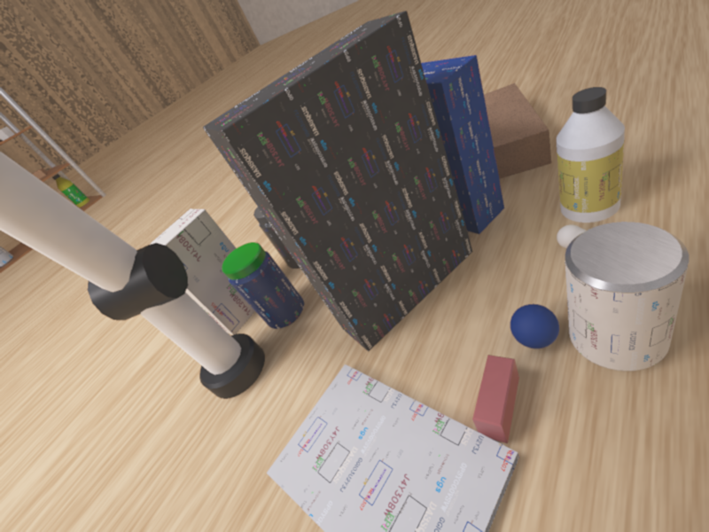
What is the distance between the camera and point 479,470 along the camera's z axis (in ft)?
0.961

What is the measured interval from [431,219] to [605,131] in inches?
7.68

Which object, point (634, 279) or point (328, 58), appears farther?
point (328, 58)

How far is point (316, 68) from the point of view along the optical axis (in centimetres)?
28.7

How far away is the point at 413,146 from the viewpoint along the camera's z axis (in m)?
0.368

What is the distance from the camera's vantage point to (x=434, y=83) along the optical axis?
1.263ft

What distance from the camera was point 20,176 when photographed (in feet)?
0.925

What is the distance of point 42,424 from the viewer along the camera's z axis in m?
0.600

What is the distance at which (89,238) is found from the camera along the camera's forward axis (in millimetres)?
323

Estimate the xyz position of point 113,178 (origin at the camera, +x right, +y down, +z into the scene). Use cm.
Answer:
(-127.9, -46.4, 193.7)

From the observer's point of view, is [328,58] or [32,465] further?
[32,465]

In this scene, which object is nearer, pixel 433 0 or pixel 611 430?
pixel 611 430

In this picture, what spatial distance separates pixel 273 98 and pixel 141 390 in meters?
0.502

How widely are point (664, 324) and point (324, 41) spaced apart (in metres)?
2.684

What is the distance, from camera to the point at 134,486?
0.435 metres

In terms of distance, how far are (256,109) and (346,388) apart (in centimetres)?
28.8

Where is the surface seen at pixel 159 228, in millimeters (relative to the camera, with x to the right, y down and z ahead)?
(-568, -110, 1065)
